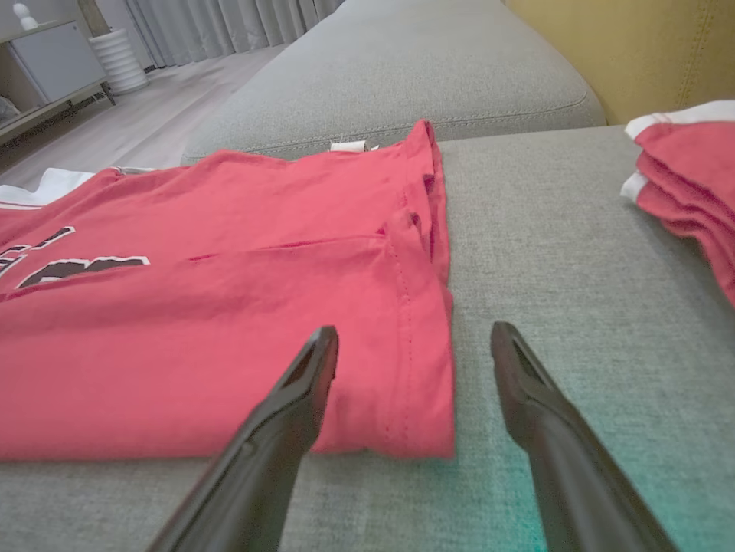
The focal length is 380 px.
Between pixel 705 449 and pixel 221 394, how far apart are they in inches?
5.61

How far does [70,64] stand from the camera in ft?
7.76

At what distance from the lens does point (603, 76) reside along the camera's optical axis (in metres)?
0.47

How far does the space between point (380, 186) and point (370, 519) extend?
0.563ft

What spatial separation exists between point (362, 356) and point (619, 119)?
0.49 m

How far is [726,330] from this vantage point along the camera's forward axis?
109mm

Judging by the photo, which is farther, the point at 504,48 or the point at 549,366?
the point at 504,48

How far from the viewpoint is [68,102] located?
7.782 feet

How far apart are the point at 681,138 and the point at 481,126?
0.976 ft

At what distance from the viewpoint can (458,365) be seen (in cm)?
12.1

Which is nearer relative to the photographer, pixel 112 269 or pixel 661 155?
pixel 661 155

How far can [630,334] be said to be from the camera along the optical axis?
116 mm

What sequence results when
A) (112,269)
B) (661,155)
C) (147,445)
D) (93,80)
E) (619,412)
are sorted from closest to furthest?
(619,412) → (147,445) → (661,155) → (112,269) → (93,80)

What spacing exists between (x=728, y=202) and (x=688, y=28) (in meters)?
0.35

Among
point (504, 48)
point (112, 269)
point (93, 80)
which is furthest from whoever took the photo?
point (93, 80)

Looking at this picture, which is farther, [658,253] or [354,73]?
[354,73]

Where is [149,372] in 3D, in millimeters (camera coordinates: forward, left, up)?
(140, 78, -35)

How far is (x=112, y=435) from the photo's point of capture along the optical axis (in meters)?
0.12

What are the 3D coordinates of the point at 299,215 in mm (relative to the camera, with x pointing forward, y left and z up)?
(213, 36, 32)

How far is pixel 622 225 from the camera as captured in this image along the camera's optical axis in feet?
0.52

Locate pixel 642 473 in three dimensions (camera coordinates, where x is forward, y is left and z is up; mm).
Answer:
(86, -71, -51)

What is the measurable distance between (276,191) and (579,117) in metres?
0.36

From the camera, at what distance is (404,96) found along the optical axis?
460 millimetres
